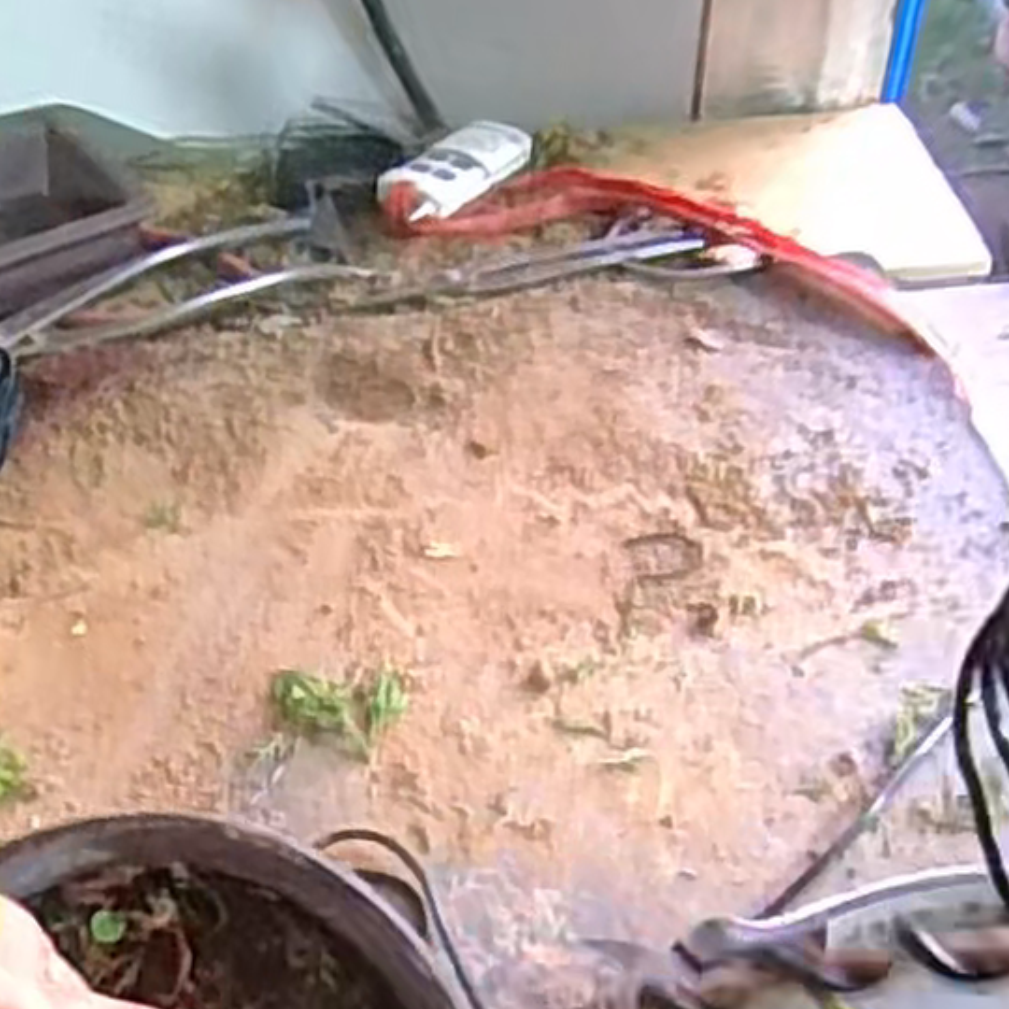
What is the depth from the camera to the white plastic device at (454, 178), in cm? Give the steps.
Opposite edges: (385, 210), (520, 128)
Real size across the view ≈ 7.8 cm
Size in the image = √((520 - 385)² + (210 - 128)²) = 158 px
Focal length ≈ 1400 px
Depth = focal length · real size / size in the image = 1400 · 7.8 / 158 = 69.1 cm
